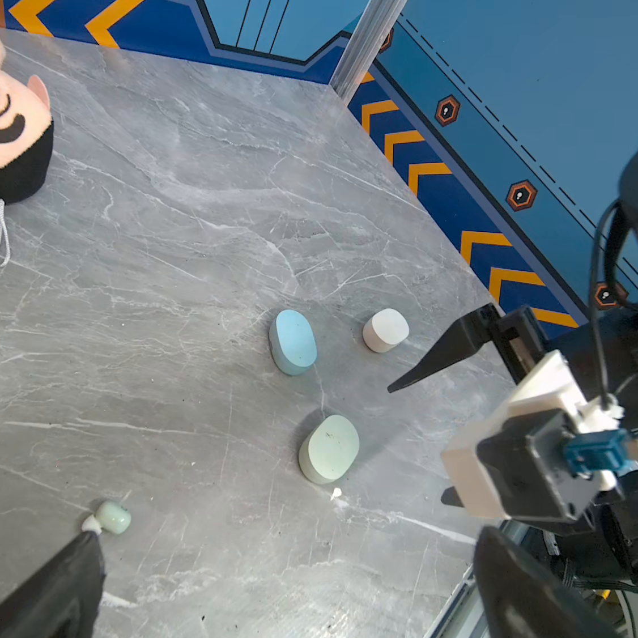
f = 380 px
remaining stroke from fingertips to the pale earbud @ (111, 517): 0.105 m
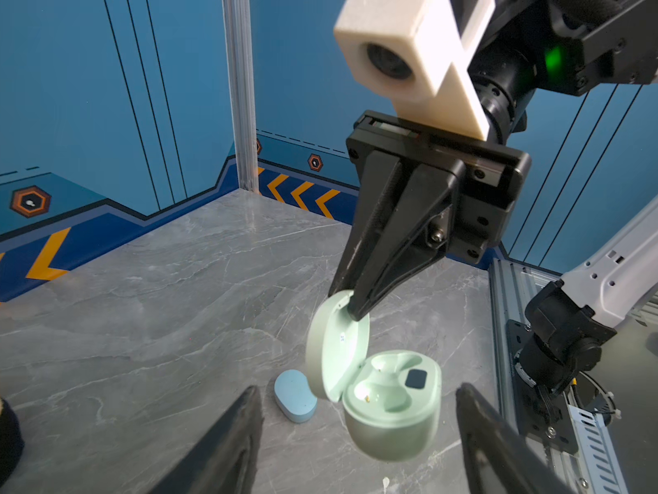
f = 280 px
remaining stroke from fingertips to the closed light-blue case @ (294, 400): 0.155 m
